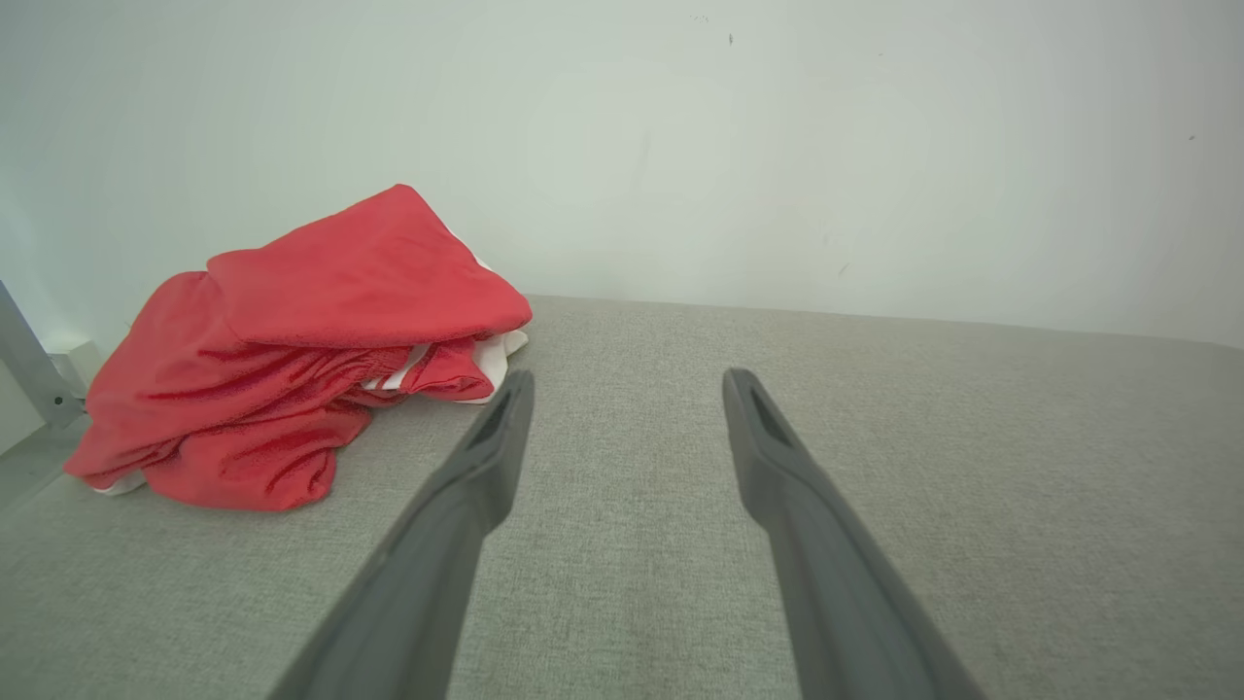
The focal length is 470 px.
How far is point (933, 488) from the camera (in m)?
0.258
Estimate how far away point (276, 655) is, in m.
0.181
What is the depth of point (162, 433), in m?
0.209
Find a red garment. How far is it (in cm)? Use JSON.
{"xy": [226, 397], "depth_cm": 21.8}
